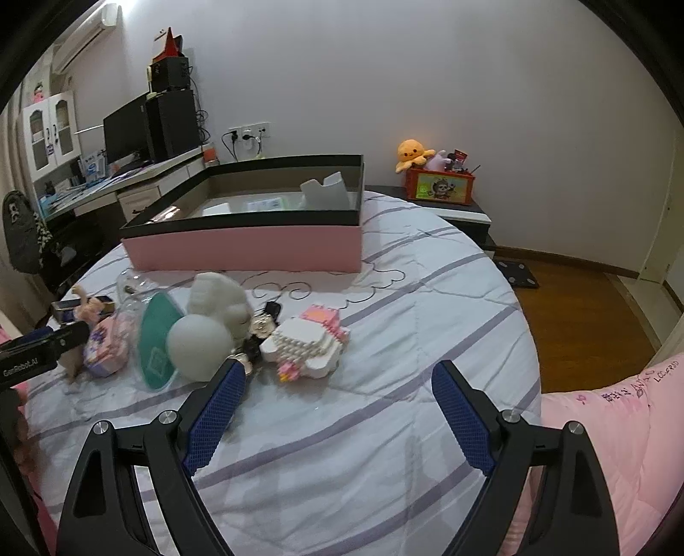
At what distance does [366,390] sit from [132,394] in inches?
6.18

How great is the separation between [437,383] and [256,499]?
0.099 meters

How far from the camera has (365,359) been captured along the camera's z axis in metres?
0.155

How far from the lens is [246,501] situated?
0.089m

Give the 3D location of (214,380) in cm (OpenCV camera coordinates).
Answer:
(-4.7, 3.3, 8.9)

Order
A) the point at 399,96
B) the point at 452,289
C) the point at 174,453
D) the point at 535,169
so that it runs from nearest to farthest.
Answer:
the point at 174,453
the point at 452,289
the point at 399,96
the point at 535,169

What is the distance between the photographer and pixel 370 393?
0.449 ft

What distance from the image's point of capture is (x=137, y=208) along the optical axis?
2.979ft

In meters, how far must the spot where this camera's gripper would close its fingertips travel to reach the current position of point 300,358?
0.022

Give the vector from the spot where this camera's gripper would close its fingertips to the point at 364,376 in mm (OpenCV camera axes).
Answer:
(15, 11, 17)

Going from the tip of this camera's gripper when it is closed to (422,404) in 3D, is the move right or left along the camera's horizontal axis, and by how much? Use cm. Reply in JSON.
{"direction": "right", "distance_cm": 4.6}

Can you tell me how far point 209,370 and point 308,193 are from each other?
0.658 feet

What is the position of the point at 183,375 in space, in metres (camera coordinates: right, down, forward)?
(-0.100, 0.054, 0.145)

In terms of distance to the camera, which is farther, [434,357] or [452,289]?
[452,289]

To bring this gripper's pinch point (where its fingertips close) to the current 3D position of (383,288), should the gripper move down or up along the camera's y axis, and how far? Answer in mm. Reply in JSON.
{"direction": "up", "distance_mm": 40}

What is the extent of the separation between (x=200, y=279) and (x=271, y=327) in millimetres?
54

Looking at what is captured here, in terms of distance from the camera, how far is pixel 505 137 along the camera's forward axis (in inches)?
39.42

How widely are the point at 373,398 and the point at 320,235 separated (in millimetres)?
128

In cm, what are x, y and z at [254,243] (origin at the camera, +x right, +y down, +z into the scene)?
(-7.0, -4.2, 21.4)

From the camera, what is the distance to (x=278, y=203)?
26.6 centimetres

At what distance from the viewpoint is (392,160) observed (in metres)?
1.203

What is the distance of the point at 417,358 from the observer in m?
0.152

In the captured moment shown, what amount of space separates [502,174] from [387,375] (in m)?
1.507

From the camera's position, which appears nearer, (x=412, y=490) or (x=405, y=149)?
(x=412, y=490)

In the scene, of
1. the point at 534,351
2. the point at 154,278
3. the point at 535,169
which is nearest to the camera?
the point at 534,351

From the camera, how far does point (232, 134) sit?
3.790 ft

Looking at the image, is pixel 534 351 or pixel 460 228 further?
pixel 460 228
